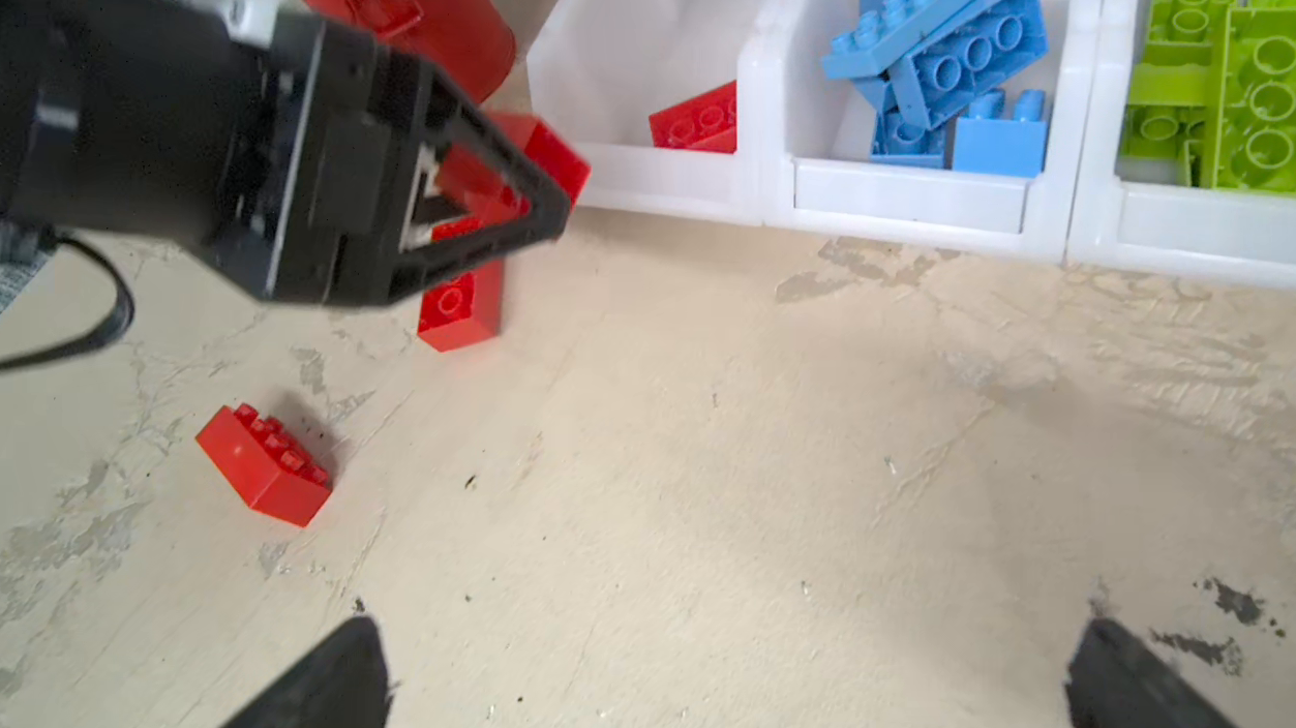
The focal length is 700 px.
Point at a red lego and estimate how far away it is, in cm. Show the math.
Pixel: (262, 459)
Opposite edges: (216, 414), (313, 516)
Size in pixels = sqrt((313 - 216)^2 + (516 - 414)^2) = 141 px
Physical size: about 6.9 cm
Depth = focal length * physical size / size in pixels = 700 * 6.9 / 141 = 34.3 cm
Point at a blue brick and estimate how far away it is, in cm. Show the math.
Pixel: (1000, 145)
Opposite edges: (955, 129), (1046, 134)
Size in pixels = sqrt((1046 - 955)^2 + (134 - 129)^2) = 91 px
Physical size: about 3.1 cm
Depth = focal length * physical size / size in pixels = 700 * 3.1 / 91 = 23.8 cm
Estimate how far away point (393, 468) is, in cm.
33.4
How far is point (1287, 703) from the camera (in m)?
0.201
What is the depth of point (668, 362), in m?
0.318
